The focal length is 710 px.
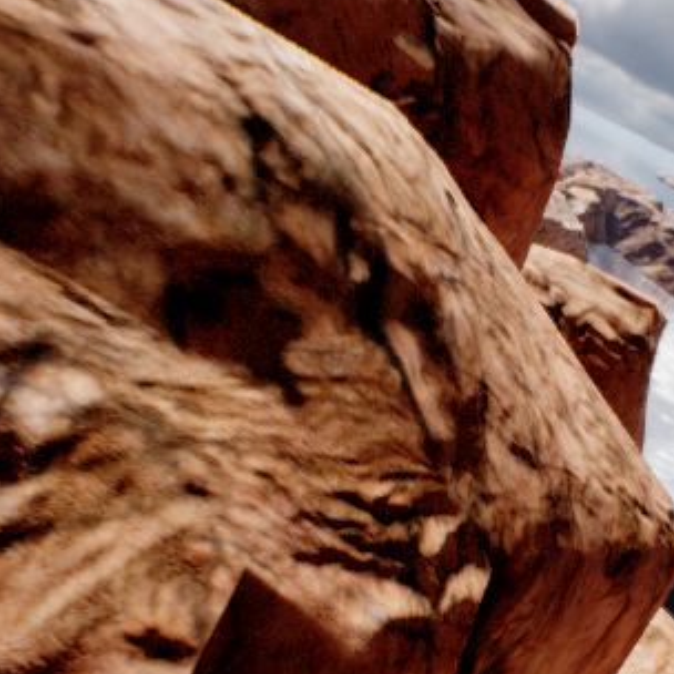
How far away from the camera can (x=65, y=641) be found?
344 centimetres

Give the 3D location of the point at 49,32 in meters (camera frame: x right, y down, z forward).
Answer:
(-1.72, -1.87, 5.22)

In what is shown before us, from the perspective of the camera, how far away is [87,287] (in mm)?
4861

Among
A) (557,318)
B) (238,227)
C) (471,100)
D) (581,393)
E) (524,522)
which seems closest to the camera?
(238,227)

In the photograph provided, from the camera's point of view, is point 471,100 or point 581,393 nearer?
point 581,393

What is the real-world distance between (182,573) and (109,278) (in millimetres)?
1992

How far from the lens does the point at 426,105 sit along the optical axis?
11937 mm

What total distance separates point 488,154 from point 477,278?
202 inches

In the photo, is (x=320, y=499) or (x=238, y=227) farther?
(x=238, y=227)

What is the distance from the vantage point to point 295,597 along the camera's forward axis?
4351 millimetres

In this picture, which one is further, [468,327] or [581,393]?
[581,393]

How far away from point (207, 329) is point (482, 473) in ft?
9.97

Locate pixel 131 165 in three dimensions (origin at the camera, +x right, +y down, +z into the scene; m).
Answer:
(-1.27, -1.08, 5.21)

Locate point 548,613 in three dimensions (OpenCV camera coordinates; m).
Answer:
(2.50, 3.28, 7.79)

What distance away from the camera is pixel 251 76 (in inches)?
251

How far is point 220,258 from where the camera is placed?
537cm

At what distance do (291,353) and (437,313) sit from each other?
197 cm

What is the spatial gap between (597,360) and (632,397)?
2.97 metres

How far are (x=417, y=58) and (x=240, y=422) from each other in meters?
8.76

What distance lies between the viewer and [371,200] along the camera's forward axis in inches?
261

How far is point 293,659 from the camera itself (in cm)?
433

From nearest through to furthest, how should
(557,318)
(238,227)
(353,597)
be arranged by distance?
(353,597) < (238,227) < (557,318)

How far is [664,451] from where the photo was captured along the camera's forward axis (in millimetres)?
64455
